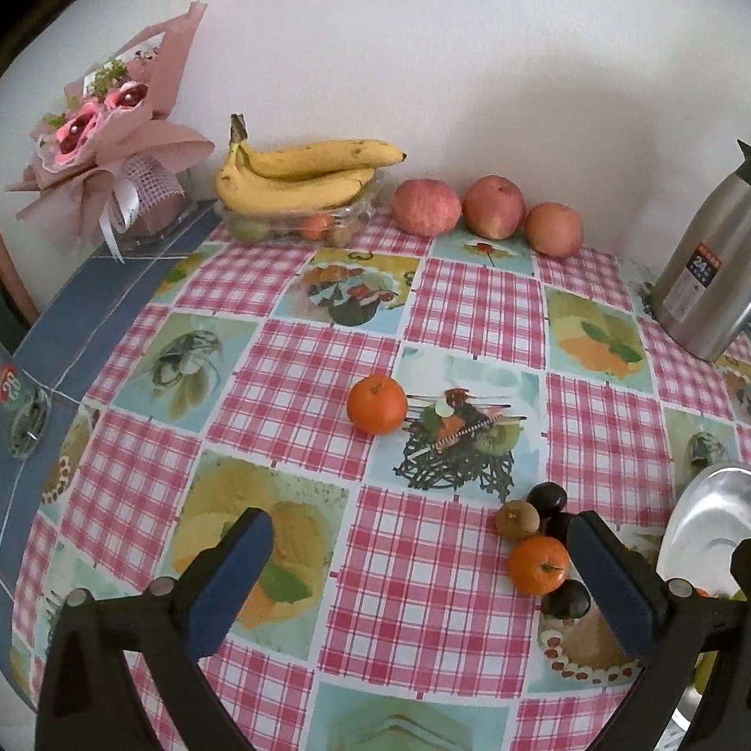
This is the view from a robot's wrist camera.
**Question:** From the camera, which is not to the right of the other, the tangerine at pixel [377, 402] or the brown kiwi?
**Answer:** the tangerine

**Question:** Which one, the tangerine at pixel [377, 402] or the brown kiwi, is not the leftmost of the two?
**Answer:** the brown kiwi

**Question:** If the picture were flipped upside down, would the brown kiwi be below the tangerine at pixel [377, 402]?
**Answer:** no

